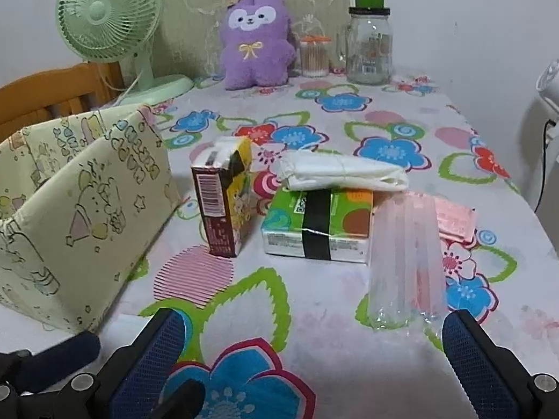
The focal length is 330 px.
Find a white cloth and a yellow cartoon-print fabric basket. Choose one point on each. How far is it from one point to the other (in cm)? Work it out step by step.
White cloth: pixel (302, 168), depth ≈ 22.0 cm
Yellow cartoon-print fabric basket: pixel (48, 226), depth ≈ 13.2 cm
Offset in the image plane ≈ 13.6 cm
Depth offset = 22.0 − 13.2 = 8.8 cm
Straight-line distance = √(offset in the image plane² + depth offset²) = √(13.6² + 8.8²) = 16.2 cm
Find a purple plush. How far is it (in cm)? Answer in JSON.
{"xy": [256, 54], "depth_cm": 52.1}
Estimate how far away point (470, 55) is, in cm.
59.8
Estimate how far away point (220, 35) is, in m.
0.55
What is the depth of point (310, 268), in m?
0.22
